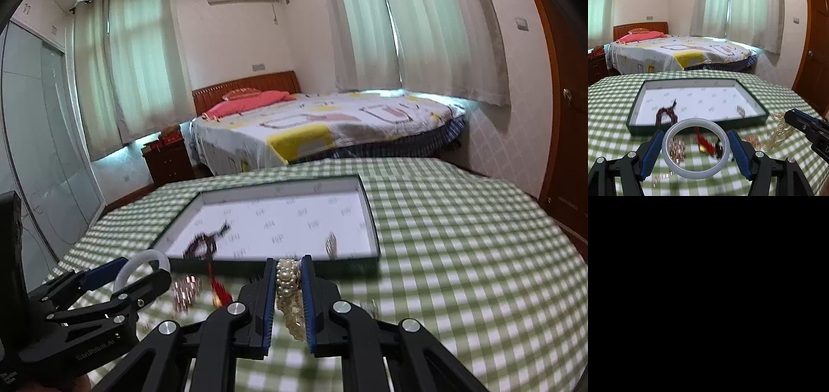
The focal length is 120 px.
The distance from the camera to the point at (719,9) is 1510 millimetres.
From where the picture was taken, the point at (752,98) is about 340 millimetres away.
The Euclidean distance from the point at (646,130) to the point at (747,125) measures 226 millimetres.
